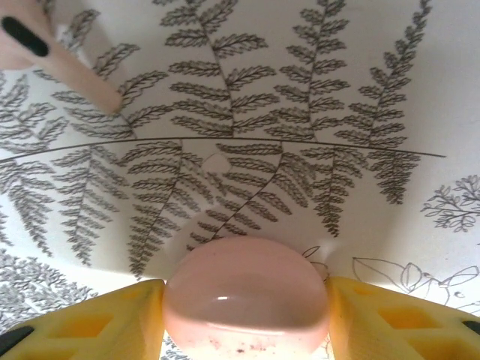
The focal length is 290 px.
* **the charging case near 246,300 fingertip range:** 1.7 centimetres
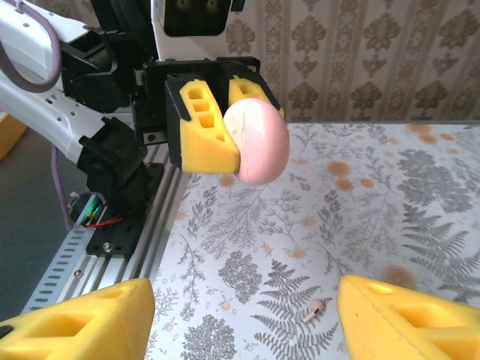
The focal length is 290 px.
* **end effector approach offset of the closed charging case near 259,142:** 7.3 centimetres
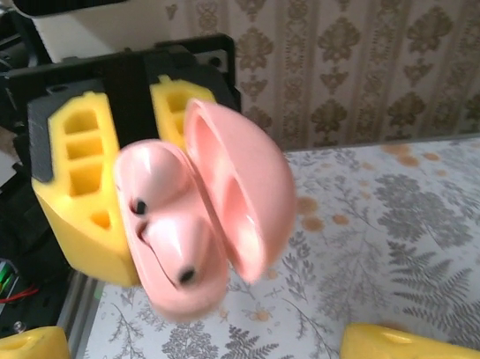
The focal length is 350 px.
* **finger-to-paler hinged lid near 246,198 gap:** 4.6 centimetres
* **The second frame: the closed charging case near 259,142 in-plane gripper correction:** 0.8 centimetres to the right and 2.6 centimetres up
